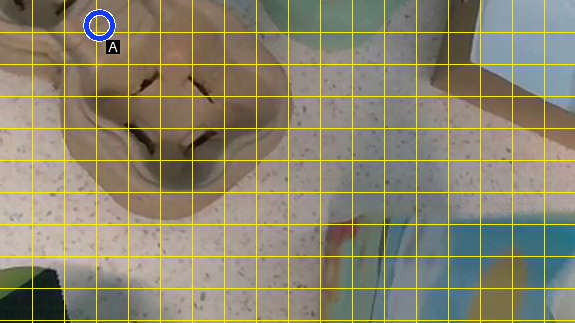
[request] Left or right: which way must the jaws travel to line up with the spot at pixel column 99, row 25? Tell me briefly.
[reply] Left, judging by the image.
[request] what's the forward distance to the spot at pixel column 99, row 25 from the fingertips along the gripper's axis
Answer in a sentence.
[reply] That'd be 21.9 cm.
